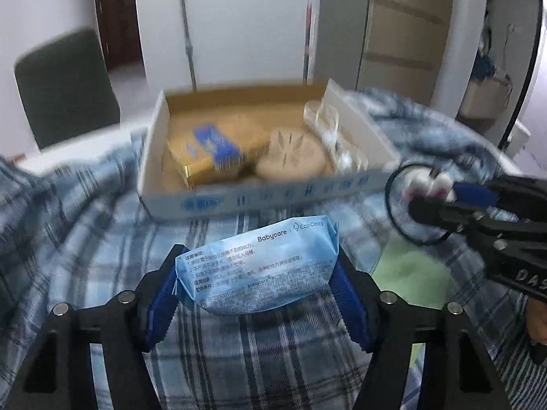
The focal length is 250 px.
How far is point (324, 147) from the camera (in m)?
0.284
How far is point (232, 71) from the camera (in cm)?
123.5
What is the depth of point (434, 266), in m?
0.162
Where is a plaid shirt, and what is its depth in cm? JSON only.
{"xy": [72, 234], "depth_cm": 16.0}
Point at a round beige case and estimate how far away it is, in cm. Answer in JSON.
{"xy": [296, 155], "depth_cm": 24.7}
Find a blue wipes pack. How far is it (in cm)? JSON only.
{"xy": [265, 268], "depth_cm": 10.3}
